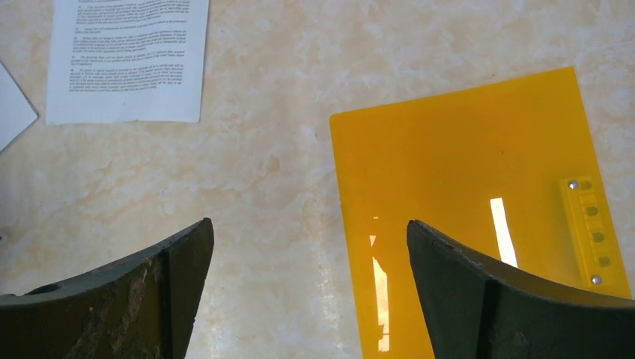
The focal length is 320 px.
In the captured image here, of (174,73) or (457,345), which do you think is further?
(174,73)

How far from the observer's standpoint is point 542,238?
1.029 ft

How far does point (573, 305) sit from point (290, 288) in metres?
0.315

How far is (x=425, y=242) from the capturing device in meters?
0.125

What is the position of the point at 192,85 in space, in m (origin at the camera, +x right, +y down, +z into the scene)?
(-0.151, -0.115, 0.387)

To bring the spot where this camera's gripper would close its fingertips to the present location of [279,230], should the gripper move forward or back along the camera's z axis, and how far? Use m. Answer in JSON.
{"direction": "forward", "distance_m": 0.207}

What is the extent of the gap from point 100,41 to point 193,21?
0.428 feet

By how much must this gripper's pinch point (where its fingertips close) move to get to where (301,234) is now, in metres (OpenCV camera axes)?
(-0.014, 0.037, 0.203)

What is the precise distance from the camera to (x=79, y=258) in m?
0.391

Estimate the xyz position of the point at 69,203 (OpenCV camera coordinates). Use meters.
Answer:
(-0.311, 0.027, 0.400)

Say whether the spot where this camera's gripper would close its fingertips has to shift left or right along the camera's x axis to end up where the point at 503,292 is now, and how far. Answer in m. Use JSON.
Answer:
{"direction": "right", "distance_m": 0.047}

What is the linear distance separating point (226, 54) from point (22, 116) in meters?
0.289

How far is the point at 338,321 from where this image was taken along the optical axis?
33.7 cm

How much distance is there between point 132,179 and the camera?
0.389 m

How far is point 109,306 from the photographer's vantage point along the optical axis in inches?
2.89

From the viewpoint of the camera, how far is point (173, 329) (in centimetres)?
10.6

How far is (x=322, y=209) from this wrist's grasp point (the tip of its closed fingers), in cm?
20.2

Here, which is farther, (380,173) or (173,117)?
(173,117)

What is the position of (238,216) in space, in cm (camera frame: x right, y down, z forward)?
(-8.9, 3.9, 36.4)

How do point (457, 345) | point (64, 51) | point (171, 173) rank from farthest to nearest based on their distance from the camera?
point (64, 51)
point (171, 173)
point (457, 345)

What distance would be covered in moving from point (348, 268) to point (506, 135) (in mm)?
212

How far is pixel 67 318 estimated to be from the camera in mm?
61

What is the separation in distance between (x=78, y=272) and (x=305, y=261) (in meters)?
0.282

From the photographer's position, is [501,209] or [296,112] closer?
[501,209]

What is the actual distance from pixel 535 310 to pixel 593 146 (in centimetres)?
34.0

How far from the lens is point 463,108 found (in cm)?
33.7

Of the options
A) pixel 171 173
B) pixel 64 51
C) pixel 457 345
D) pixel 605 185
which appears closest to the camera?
pixel 457 345
